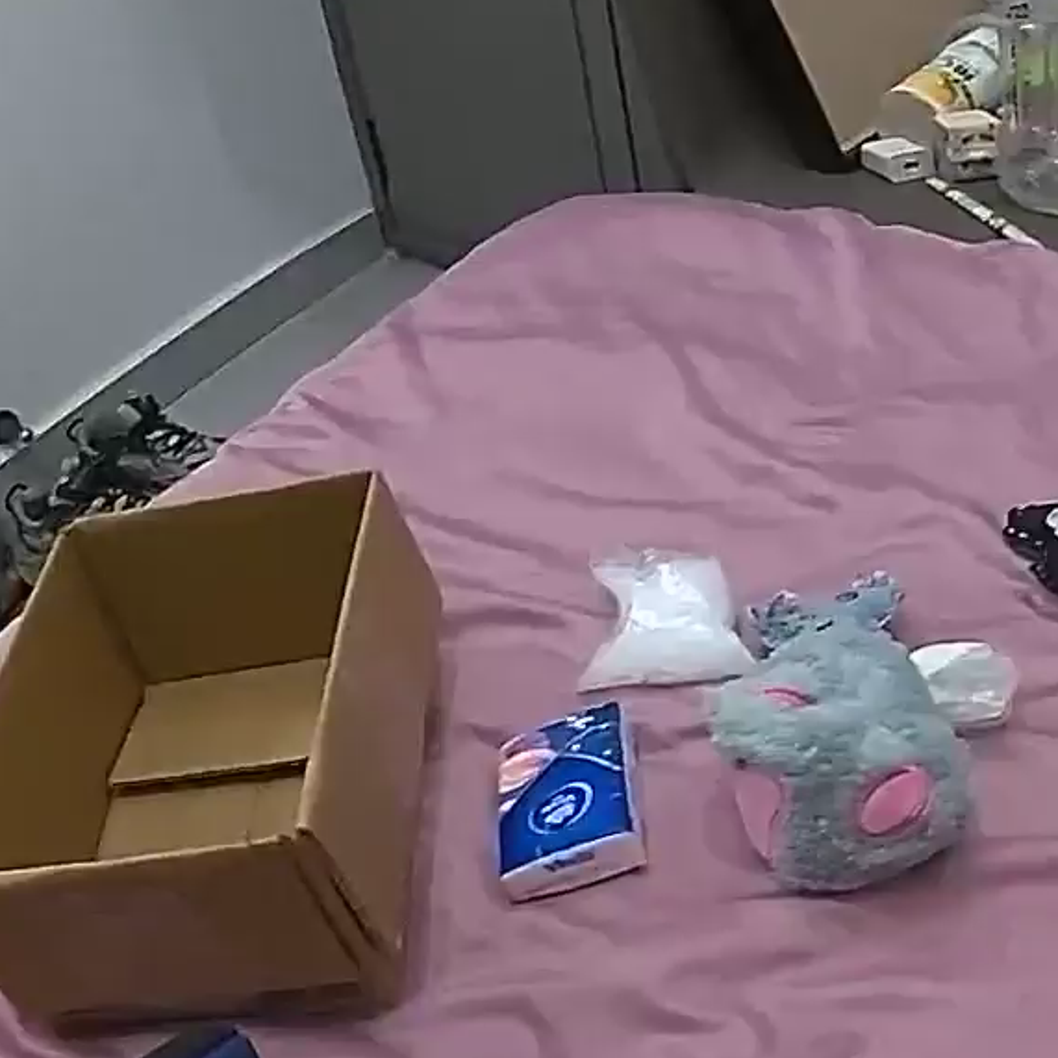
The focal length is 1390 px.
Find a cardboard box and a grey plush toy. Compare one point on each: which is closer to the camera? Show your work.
Cardboard box: pixel (182, 806), depth ≈ 55.1 cm
Grey plush toy: pixel (851, 773), depth ≈ 42.6 cm
Depths: 42.6 < 55.1
Answer: grey plush toy
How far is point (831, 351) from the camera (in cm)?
71.4
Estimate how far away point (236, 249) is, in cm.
172.9
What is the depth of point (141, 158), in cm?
155.4
